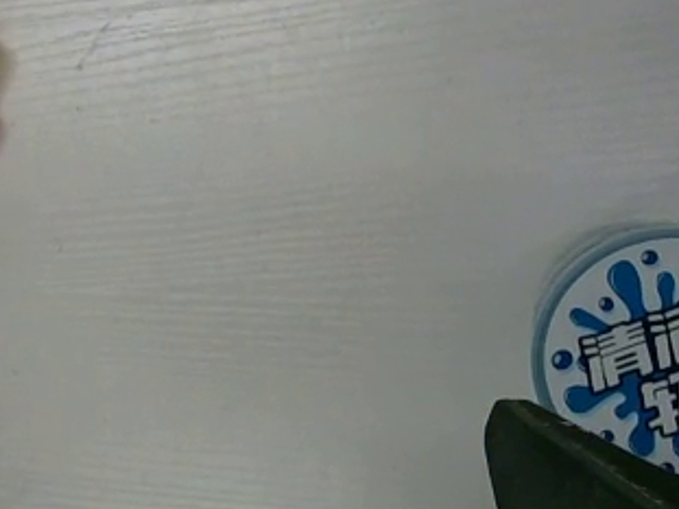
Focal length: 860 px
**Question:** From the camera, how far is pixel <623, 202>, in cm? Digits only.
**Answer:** 27.8

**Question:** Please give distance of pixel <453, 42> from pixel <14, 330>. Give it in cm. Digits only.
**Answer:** 19.6

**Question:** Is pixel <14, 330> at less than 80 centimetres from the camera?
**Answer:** yes

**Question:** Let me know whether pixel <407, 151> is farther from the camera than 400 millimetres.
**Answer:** no

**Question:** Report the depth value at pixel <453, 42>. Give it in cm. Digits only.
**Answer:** 28.6

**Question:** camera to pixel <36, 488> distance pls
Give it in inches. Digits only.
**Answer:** 13.0

